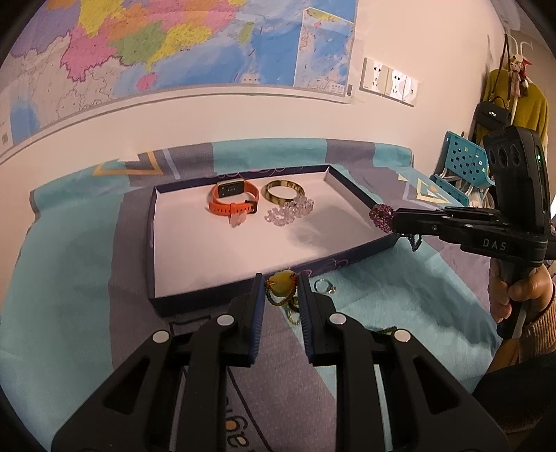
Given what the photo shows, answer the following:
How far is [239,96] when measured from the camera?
339 mm

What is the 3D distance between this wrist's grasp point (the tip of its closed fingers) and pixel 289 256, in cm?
10.8

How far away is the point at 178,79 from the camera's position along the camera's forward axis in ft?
0.896

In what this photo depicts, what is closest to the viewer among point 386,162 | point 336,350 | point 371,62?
point 336,350

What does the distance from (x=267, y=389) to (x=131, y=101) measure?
437 mm

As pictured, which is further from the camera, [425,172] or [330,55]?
[425,172]

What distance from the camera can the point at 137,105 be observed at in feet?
0.872

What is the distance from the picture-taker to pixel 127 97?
0.811 ft

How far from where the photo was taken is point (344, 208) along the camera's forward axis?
32.5cm

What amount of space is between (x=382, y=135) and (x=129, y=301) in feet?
2.195

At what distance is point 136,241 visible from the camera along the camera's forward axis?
22.0cm

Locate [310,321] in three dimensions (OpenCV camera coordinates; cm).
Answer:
(1.3, 4.0, 8.0)

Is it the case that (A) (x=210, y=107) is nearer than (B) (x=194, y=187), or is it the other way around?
(B) (x=194, y=187)

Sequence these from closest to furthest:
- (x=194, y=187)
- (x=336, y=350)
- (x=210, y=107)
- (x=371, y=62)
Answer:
(x=336, y=350) → (x=194, y=187) → (x=210, y=107) → (x=371, y=62)

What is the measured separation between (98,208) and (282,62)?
421mm

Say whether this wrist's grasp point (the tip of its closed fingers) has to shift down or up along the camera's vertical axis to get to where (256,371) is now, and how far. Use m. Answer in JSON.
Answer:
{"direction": "down", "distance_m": 0.081}

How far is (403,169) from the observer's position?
52.6cm

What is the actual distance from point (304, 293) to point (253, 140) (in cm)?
36.7

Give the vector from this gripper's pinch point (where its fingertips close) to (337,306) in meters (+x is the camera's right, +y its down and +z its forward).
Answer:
(0.057, 0.045, 0.063)

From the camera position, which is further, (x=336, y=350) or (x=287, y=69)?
(x=287, y=69)

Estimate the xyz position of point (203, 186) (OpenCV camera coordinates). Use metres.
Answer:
(-0.112, -0.057, 0.298)

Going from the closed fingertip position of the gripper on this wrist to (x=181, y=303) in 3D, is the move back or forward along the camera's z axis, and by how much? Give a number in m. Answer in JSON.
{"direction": "forward", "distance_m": 0.027}

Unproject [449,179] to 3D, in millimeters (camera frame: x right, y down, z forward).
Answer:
(768, -203, 723)

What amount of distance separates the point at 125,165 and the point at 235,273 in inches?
11.71

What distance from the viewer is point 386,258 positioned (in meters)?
0.250

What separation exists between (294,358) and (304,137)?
16.85 inches

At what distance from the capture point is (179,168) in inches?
14.06
